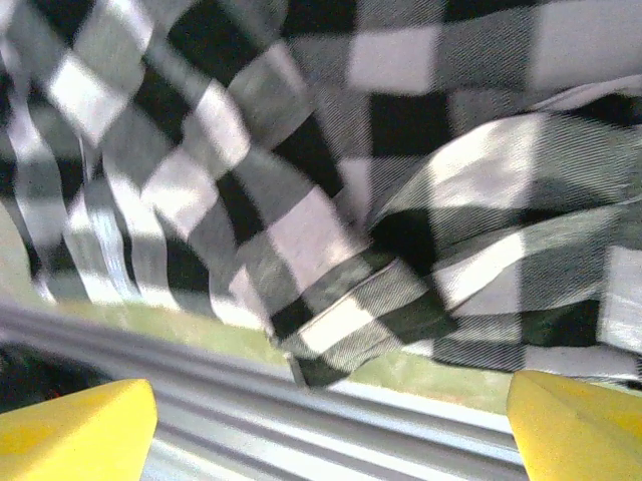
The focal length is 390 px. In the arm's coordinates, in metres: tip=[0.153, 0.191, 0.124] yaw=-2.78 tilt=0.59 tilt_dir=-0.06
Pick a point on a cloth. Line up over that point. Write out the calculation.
Cloth: pixel (357, 179)
Going straight down, the gripper lands at: (437, 289)
Gap right in the image ≈ -0.038 m
Gap up in the image ≈ 0.046 m
Image right, in the arm's axes = (cos(yaw), sin(yaw)) = (cos(-2.78), sin(-2.78)) = (-0.935, -0.354)
Image up, in the arm's axes = (-sin(yaw), cos(yaw)) = (0.354, -0.935)
Move = gap right · image right + gap up · image up = -0.038 · (-0.935, -0.354) + 0.046 · (0.354, -0.935) = (0.052, -0.030) m
Target = tip + move = (0.153, 0.191) + (0.052, -0.030) = (0.205, 0.161) m
Distance to move = √(0.052² + (-0.030)²) = 0.060 m
Lined up before moving (within 0.02 m)? 0.060 ≥ 0.02, so no
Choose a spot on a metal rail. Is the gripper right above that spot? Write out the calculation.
Metal rail: pixel (237, 420)
Going straight down, the gripper lands at: (437, 289)
Gap right in the image ≈ -0.149 m
Gap up in the image ≈ -0.131 m
Image right, in the arm's axes = (cos(yaw), sin(yaw)) = (cos(-2.78), sin(-2.78)) = (-0.935, -0.354)
Image up, in the arm's axes = (-sin(yaw), cos(yaw)) = (0.354, -0.935)
Move = gap right · image right + gap up · image up = -0.149 · (-0.935, -0.354) + (-0.131) · (0.354, -0.935) = (0.093, 0.175) m
Target = tip + move = (0.153, 0.191) + (0.093, 0.175) = (0.246, 0.366) m
Distance to move = √(0.093² + 0.175²) = 0.198 m
Lined up (within 0.02 m)? 0.198 ≥ 0.02, so no
